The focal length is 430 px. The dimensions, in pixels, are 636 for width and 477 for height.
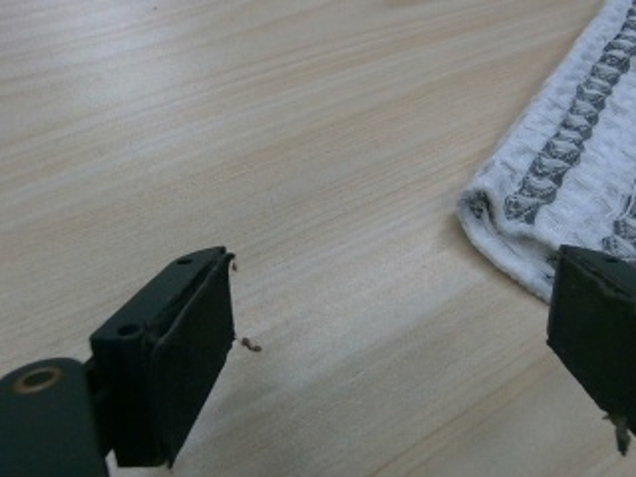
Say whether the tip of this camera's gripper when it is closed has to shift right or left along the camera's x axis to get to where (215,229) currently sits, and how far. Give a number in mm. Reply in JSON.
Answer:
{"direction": "left", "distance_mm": 51}

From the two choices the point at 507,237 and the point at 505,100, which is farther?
the point at 505,100

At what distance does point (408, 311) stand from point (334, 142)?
0.214 ft

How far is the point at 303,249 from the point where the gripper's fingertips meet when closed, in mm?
31

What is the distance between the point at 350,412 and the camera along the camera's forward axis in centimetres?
10.9

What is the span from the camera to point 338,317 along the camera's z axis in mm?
121

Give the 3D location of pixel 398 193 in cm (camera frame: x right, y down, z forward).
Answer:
(2.7, -1.5, 14.1)

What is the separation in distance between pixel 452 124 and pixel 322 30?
0.070 meters

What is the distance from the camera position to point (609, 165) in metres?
0.145

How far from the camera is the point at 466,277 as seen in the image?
0.127m

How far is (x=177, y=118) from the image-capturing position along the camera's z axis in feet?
0.513

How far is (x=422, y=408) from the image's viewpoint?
0.109m

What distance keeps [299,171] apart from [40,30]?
0.396 feet

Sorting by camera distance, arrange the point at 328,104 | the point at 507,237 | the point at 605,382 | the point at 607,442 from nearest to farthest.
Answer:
1. the point at 605,382
2. the point at 607,442
3. the point at 507,237
4. the point at 328,104

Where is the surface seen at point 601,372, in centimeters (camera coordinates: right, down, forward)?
(5.3, 2.5, 7.5)

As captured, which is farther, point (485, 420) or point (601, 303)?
point (485, 420)

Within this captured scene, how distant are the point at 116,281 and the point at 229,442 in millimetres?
55

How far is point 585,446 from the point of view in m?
0.104

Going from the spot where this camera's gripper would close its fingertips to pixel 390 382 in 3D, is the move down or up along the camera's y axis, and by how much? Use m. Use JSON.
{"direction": "down", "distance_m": 0.030}

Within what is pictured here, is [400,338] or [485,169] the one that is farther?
[485,169]

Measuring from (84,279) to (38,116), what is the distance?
67mm

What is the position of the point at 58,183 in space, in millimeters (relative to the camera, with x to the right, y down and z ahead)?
(-81, -17, 142)

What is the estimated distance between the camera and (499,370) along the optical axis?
0.113m

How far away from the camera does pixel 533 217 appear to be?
136 millimetres

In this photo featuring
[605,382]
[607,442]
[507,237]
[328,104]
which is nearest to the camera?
[605,382]

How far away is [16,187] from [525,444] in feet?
0.539

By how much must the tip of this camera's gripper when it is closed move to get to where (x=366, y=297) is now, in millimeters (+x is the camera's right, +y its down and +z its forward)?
(-6, 9, 12)
